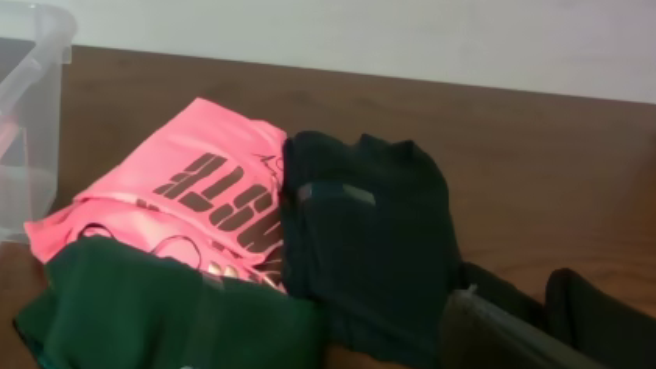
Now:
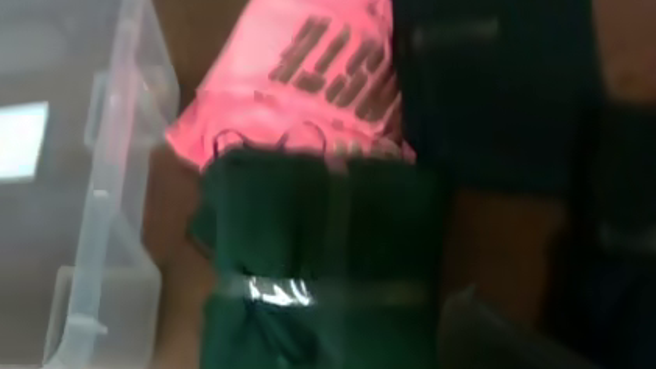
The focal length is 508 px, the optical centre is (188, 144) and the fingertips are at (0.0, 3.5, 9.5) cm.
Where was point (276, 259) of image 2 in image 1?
[120, 364]
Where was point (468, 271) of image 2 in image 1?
out of view
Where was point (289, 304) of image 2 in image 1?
out of view
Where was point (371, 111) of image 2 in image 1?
[253, 243]
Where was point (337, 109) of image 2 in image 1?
[219, 232]
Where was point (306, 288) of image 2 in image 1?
out of view
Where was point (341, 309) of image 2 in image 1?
out of view
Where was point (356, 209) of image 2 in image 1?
[224, 328]
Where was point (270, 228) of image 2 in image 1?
[121, 322]
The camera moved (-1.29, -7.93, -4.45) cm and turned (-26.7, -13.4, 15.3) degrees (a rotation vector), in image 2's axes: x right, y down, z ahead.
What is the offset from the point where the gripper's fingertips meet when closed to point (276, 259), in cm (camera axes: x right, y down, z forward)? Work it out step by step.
Match in image 1: (120, 364)
Lens distortion: small
Corrected for the turn = (120, 364) rotated by (26.7, 13.4, -15.3) degrees = (266, 111)
Parallax in y = 111 - 259 = -148 px
Pixels from centre = 111 - 144 = -33 px
Depth = (focal length · move down - pixels from centre · move ahead) / parallax = (508 · (-7.93) - (-33) · (-4.45)) / (-148) = (-4028.44 - 146.85) / (-148) = -4175.29 / (-148) = 28.2 cm
Right of the camera = (x - centre x) · depth / focal length = (276 - 188) · 28.2 / 508 = 4.9 cm
Down from the camera = (y - centre y) · depth / focal length = (259 - 144) · 28.2 / 508 = 6.4 cm
From the fingertips = (right, down, depth) - fingertips = (4.9, 6.4, 28.2) - (0.0, 3.5, 9.5) = (4.9, 2.9, 18.7) cm
Is that point where the fingertips would close? no
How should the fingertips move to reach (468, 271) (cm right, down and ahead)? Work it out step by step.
Match in image 1: out of view, so can't triangulate
Depth by eye ≈ 29.5 cm
Right of the camera ≈ 16.4 cm
Down from the camera ≈ 7.5 cm
From the fingertips = (right, down, depth) - fingertips = (16.4, 7.5, 29.5) - (0.0, 3.5, 9.5) = (16.4, 4.0, 20.0) cm
Is that point where the fingertips would close? no
